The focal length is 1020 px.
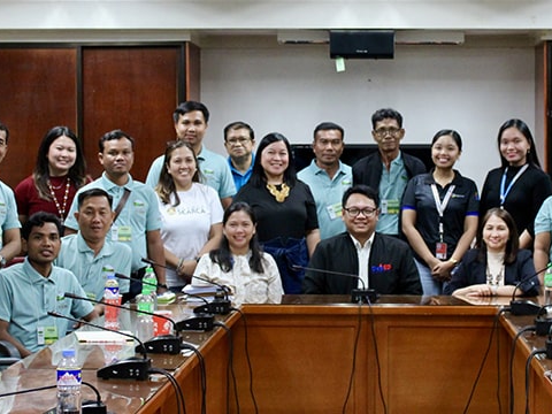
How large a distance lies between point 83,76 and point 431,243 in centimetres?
336

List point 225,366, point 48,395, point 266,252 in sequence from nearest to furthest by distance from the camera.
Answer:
point 48,395 → point 225,366 → point 266,252

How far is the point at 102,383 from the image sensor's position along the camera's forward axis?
2.84 meters

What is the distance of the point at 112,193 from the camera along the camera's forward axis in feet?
16.4

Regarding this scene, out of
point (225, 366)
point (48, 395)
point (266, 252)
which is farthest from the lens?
point (266, 252)

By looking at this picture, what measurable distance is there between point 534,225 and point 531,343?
1952mm

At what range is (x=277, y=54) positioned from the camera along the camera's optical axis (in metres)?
7.92

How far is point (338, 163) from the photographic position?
5.77m

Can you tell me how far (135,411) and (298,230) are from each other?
2817 millimetres

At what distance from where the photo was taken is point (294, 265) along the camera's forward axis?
525cm

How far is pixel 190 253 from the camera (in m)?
5.25

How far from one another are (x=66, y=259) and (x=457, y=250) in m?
2.03

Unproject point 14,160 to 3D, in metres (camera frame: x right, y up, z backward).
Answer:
(-1.95, 0.35, -7.65)

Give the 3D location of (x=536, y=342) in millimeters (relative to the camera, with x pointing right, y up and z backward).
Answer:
(913, -474, -3536)

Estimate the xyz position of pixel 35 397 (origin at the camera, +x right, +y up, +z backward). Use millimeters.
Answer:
(-619, -489, -2630)

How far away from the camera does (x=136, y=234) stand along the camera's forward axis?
496 centimetres

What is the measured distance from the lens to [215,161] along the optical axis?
571 cm

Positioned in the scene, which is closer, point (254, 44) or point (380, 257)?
point (380, 257)

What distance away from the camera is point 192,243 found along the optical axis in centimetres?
524

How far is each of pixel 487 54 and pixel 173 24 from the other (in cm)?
244

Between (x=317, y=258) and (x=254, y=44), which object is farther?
(x=254, y=44)

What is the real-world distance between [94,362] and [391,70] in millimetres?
5237
